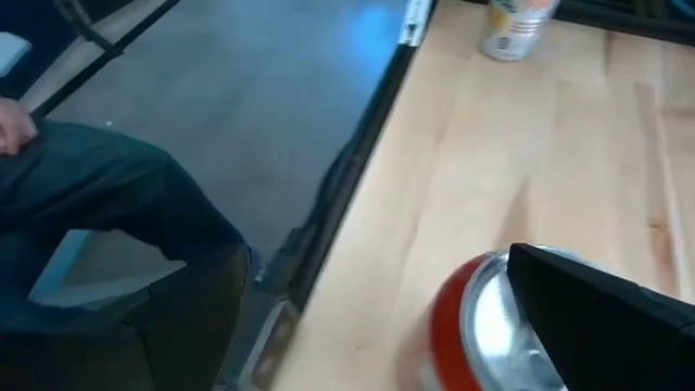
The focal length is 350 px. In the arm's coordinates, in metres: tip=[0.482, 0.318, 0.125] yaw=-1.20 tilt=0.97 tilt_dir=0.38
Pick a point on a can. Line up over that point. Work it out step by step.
Can: at (517, 16)
Spot straight below the gripper: (373, 346)
Gap right in the image ≈ 0.138 m
Gap up in the image ≈ 0.269 m
Image right, in the arm's axes = (cos(yaw), sin(yaw)) = (cos(-1.20), sin(-1.20)) = (0.362, -0.932)
Image up, in the arm's axes = (-sin(yaw), cos(yaw)) = (0.932, 0.362)
Move = gap right * image right + gap up * image up = 0.138 * (0.362, -0.932) + 0.269 * (0.932, 0.362) = (0.301, -0.031) m
Goal = tip + move = (0.482, 0.318) + (0.301, -0.031) = (0.783, 0.287) m
Distance to move = sqrt(0.301^2 + (-0.031)^2) = 0.303 m
Lined up before moving (within 0.02 m)? 0.303 >= 0.02, so no
